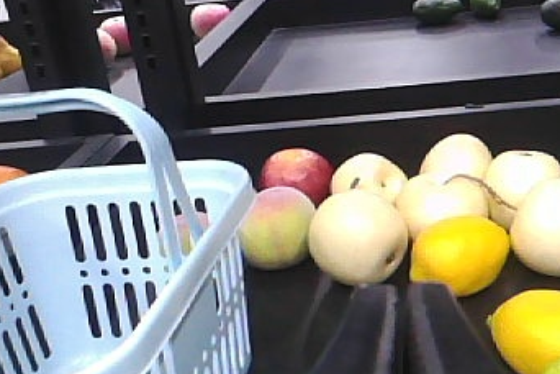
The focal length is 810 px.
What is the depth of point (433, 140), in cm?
90.3
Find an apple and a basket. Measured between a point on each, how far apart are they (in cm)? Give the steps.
Apple: pixel (357, 232), depth ≈ 66.7 cm
Basket: pixel (63, 355), depth ≈ 62.3 cm
Offset across the image ≈ 23.9 cm
Depth offset = 66.7 − 62.3 = 4.4 cm
Straight-line distance = √(offset across the image² + depth offset²) = √(23.9² + 4.4²) = 24.3 cm
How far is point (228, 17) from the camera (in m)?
1.515
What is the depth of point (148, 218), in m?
0.593
